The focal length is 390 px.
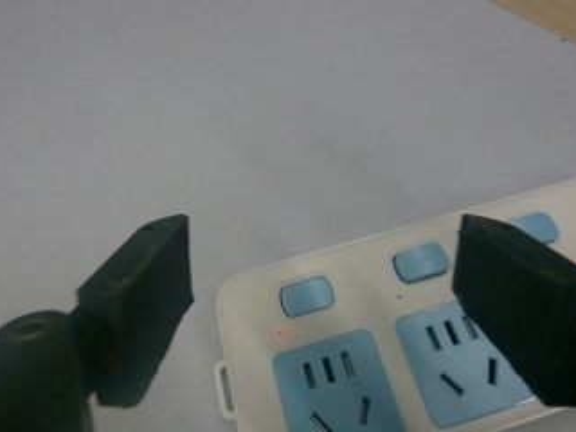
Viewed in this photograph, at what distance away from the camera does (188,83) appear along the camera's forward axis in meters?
0.23

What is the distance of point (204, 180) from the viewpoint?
196 mm

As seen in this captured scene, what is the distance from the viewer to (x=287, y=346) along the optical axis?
129 millimetres

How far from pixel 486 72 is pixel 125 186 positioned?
20.3cm

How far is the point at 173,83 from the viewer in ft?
0.75

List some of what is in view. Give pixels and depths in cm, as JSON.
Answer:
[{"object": "power strip", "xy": [249, 297], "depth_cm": 13.8}, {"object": "tiny red light", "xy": [279, 332], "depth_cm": 13.1}]

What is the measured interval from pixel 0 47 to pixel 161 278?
27.0 centimetres

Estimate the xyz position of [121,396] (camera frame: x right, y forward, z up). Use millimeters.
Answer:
(-29, 68, -31)

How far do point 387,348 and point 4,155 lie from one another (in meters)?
0.22

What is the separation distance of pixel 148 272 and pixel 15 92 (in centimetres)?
22.9

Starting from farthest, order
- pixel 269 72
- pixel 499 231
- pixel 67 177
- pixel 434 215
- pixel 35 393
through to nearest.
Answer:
pixel 269 72, pixel 67 177, pixel 434 215, pixel 499 231, pixel 35 393

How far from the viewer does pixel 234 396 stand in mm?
123

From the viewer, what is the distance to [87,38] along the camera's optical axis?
25.3 cm

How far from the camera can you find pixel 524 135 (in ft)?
0.64

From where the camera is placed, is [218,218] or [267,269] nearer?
[267,269]

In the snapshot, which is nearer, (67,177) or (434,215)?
(434,215)

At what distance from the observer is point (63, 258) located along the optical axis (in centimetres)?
18.2

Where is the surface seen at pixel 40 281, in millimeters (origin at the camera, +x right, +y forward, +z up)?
(-113, 177, -30)
